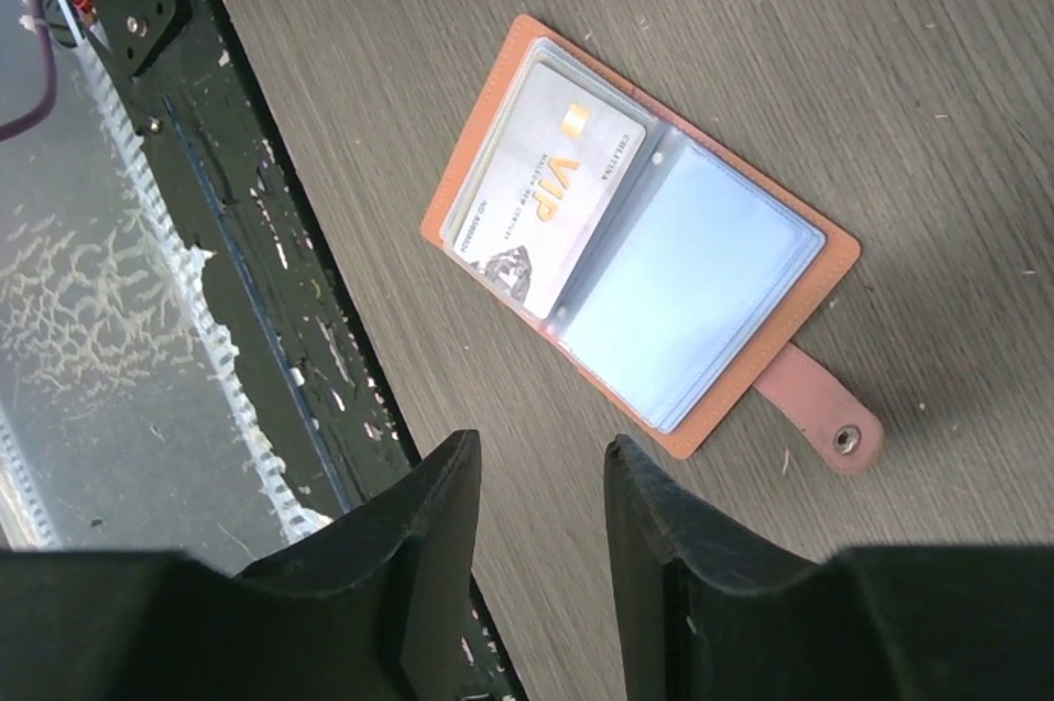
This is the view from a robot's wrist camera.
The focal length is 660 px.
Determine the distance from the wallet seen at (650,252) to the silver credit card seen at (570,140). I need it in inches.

2.1 inches

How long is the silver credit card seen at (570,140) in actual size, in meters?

0.085 meters

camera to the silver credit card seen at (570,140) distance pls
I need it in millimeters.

248 millimeters

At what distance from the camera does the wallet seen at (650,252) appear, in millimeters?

246 millimeters

